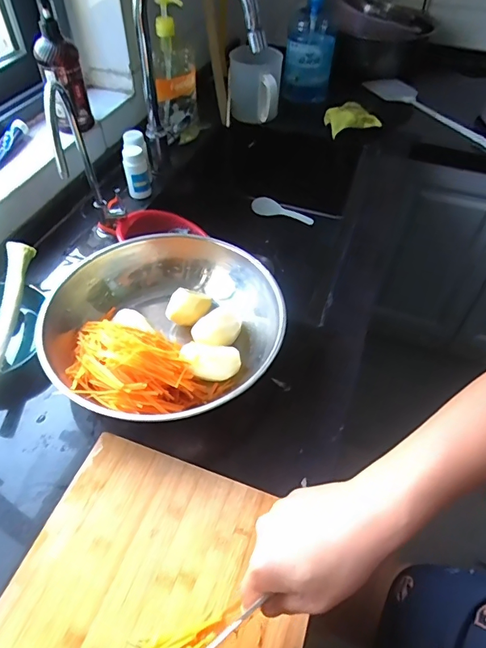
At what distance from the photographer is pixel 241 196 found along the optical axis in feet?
4.055

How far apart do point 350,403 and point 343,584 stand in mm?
308

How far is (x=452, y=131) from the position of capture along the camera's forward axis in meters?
1.120

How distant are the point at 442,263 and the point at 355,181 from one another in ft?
1.187

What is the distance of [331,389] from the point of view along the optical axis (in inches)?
23.20

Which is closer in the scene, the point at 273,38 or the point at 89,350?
the point at 89,350

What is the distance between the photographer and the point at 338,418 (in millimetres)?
561

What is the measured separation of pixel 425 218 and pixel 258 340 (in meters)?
0.793

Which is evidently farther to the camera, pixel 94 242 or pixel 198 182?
pixel 198 182

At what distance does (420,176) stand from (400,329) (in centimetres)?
56.3

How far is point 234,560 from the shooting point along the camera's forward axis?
1.412ft

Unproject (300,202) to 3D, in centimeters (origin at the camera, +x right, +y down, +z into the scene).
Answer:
(15.6, -33.4, 120.1)

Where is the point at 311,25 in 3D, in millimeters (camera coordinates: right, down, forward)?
(166, -727, 1065)

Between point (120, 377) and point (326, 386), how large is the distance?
27.0cm

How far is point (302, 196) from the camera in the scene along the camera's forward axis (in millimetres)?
1180

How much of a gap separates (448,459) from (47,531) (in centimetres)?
39.3

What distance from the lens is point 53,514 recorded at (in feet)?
1.502

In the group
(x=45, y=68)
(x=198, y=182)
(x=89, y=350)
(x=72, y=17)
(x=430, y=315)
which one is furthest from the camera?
(x=430, y=315)

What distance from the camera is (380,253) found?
127.7cm

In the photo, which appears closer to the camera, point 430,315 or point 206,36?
point 206,36

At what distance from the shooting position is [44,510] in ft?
1.564

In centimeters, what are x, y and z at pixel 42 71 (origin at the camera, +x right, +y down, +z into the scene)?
(-34.4, -43.4, 75.4)

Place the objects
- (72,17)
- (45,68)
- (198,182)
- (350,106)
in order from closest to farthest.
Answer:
(45,68) → (72,17) → (350,106) → (198,182)
